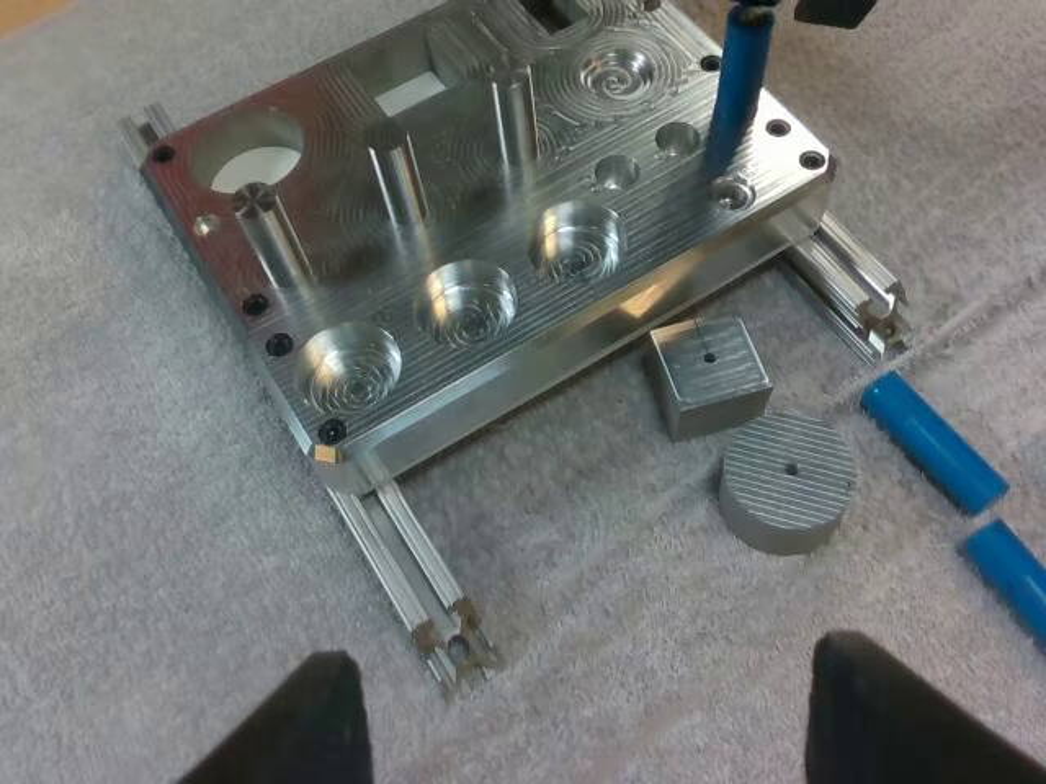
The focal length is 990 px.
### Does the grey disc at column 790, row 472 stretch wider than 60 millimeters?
Nope.

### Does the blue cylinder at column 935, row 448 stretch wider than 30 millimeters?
Nope.

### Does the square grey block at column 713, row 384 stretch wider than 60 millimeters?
Nope.

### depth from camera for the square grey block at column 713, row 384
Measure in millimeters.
Approximately 396 millimeters.

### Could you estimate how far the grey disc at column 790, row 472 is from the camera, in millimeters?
Approximately 377 millimeters.

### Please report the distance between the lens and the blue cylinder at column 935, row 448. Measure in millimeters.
Approximately 392 millimeters.

